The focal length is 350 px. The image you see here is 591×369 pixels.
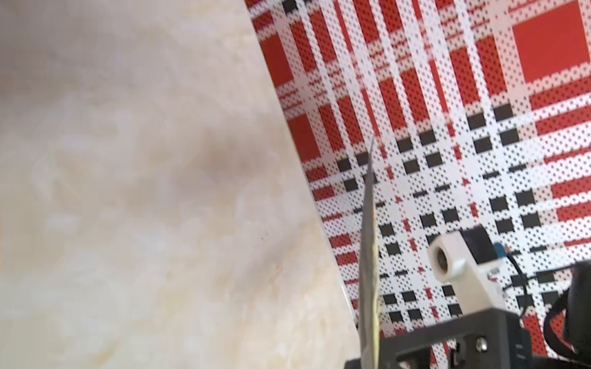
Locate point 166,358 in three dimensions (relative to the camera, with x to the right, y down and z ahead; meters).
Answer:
(-0.093, 0.125, 0.293)

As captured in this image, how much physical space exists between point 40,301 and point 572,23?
1.709ft

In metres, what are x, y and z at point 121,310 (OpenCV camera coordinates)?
(-0.117, 0.083, 0.278)

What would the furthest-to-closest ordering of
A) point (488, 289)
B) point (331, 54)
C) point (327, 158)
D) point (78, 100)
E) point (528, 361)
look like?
point (327, 158), point (331, 54), point (78, 100), point (488, 289), point (528, 361)

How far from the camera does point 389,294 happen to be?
54.7 centimetres

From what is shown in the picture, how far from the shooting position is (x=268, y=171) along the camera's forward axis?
0.440 meters

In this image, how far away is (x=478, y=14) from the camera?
1.286 ft

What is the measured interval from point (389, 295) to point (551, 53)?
1.280ft

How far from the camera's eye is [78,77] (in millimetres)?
295

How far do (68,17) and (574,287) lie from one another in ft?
1.379

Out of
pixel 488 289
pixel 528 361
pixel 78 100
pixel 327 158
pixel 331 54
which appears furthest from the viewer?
pixel 327 158

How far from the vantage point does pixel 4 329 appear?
0.230 metres

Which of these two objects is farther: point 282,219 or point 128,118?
point 282,219

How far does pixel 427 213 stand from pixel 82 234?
0.391 meters

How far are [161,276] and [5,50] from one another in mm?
168

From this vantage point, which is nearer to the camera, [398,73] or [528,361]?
[528,361]

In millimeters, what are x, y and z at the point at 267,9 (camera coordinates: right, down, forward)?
(-34, -236, 538)

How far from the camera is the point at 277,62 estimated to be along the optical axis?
1.810 feet

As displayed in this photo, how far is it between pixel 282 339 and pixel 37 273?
227mm

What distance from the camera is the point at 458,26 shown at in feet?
1.335

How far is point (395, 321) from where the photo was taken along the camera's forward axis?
554mm

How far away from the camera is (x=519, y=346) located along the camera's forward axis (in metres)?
0.178
